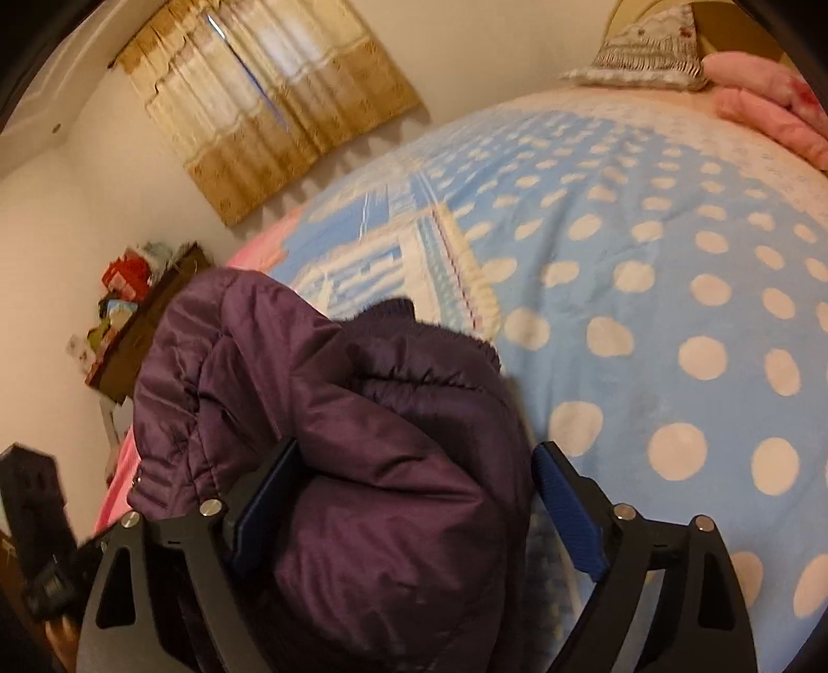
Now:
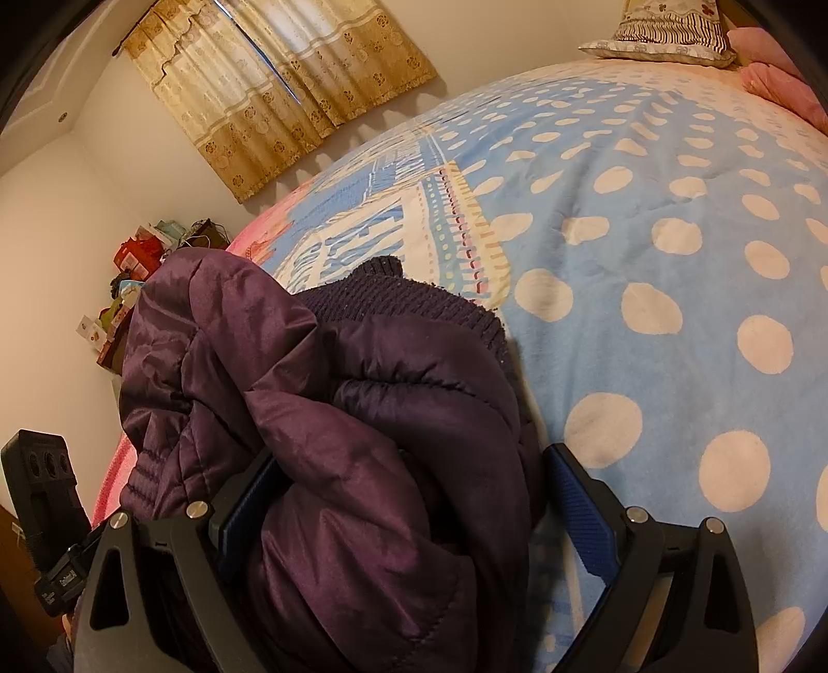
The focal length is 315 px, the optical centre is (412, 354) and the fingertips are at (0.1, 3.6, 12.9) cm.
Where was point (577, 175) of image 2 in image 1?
[554, 223]
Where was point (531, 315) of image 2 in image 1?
[518, 344]
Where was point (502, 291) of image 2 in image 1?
[494, 327]
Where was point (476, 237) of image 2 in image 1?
[469, 279]
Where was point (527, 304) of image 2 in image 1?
[514, 336]
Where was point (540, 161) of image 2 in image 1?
[523, 207]
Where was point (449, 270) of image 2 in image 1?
[448, 308]
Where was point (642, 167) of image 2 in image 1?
[610, 214]
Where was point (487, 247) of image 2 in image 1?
[479, 288]
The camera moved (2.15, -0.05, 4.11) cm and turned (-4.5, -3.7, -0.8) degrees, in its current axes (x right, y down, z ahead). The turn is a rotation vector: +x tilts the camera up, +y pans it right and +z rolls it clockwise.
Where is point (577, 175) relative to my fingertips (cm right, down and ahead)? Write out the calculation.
Match in image 1: (554, 223)
Lens distortion: too large to triangulate
Depth by eye ≈ 19.0 cm
Right of the camera ≈ 12.8 cm
Down from the camera ≈ -13.8 cm
From the fingertips = (right, down, depth) - fingertips = (12.8, -13.8, 19.0) - (0.1, 3.6, 12.9) = (12.7, -17.4, 6.1) cm
Between the fingers? no
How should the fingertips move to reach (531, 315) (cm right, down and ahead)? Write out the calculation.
Match in image 1: (518, 344)
Lens distortion: too large to triangulate
Depth by eye ≈ 14.2 cm
Right of the camera ≈ 5.7 cm
Down from the camera ≈ -1.9 cm
From the fingertips = (right, down, depth) - fingertips = (5.7, -1.9, 14.2) - (0.1, 3.6, 12.9) = (5.6, -5.5, 1.3) cm
Between the fingers? no
